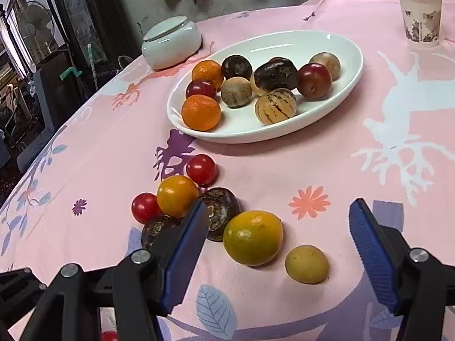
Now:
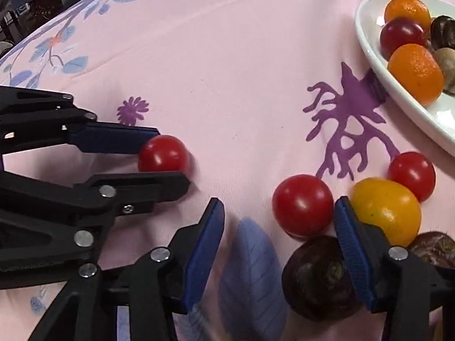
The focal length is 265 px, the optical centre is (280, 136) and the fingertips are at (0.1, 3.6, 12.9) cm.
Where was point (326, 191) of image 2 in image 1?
[153, 197]
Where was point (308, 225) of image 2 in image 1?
[145, 214]
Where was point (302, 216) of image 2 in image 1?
[142, 211]
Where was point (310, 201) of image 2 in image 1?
[144, 204]
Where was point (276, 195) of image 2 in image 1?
[133, 209]
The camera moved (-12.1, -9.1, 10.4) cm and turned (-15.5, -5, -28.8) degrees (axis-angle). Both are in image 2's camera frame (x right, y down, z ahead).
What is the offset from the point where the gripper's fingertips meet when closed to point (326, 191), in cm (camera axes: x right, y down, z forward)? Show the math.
Match in image 1: (153, 197)
Lens distortion: too large to triangulate
Depth ≈ 12.4 cm
Right of the camera = (x − centre x) × depth ÷ focal length = (326 − 280) × 12.4 ÷ 265 = 2.2 cm
Down from the camera = (y − centre y) × depth ÷ focal length = (191 − 136) × 12.4 ÷ 265 = 2.6 cm
From the fingertips = (right, down, depth) − fingertips = (2.2, 2.6, 12.4) − (0.1, 3.6, 12.9) = (2.1, -1.0, -0.5) cm
Would the fingertips close on that exact spot? maybe
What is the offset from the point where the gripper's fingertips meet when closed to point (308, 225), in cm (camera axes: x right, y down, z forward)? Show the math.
Match in image 1: (145, 214)
Lens distortion: large, but it mostly cancels out here
Without the rotation = (145, 214) rotated by (15.5, 5, 28.8) degrees = (171, 77)
Disparity in y = 77 − 225 = -148 px
Pixels from centre = 77 − 136 = -59 px
Depth = (focal length × move down − pixels from centre × move ahead) ÷ disparity = (265 × (-9.1) − (-59) × 10.4) ÷ (-148) = (-2411.5 − (-613.6)) ÷ (-148) = -1797.9 ÷ (-148) = 12.1 cm
Right of the camera ≈ 1.3 cm
Down from the camera ≈ 4.3 cm
From the fingertips = (right, down, depth) − fingertips = (1.3, 4.3, 12.1) − (0.1, 3.6, 12.9) = (1.2, 0.7, -0.8) cm
Would the fingertips close on that exact spot? yes
